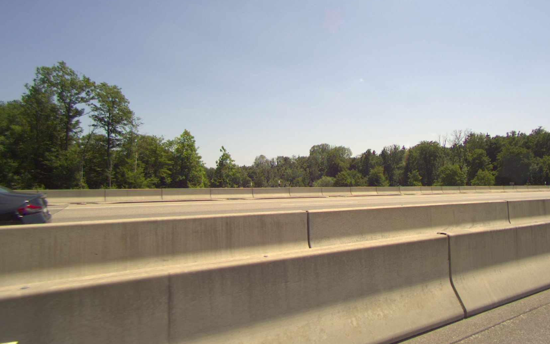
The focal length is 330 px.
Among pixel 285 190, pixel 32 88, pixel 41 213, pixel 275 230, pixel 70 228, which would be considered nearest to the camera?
pixel 70 228

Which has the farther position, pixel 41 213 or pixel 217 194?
pixel 217 194

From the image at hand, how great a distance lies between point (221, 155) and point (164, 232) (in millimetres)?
54001

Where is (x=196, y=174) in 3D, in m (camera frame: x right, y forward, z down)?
(-14.44, 60.19, 0.51)

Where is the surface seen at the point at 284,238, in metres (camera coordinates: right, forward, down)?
(0.15, 4.81, 0.94)

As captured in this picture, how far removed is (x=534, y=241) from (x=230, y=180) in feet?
183

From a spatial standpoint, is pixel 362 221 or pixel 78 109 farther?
pixel 78 109

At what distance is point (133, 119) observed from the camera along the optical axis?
178ft

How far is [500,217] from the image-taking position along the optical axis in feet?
26.1

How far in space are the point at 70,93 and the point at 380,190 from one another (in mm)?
44136

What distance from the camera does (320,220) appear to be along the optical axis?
5.17 metres

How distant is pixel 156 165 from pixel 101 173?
8.67 meters

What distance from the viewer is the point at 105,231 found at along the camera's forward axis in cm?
361

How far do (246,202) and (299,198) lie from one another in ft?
17.7

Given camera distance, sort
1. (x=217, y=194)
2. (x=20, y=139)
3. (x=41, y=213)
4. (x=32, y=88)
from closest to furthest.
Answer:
(x=41, y=213) < (x=217, y=194) < (x=32, y=88) < (x=20, y=139)

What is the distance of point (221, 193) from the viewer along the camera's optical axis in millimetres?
24913

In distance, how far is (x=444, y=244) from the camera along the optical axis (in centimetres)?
361

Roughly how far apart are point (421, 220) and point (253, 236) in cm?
370

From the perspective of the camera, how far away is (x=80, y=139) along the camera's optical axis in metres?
55.2

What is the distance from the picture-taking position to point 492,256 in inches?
161

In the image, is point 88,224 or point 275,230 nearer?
point 88,224

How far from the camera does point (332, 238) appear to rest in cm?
529

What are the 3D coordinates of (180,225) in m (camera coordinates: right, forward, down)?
(-1.18, 4.05, 0.63)
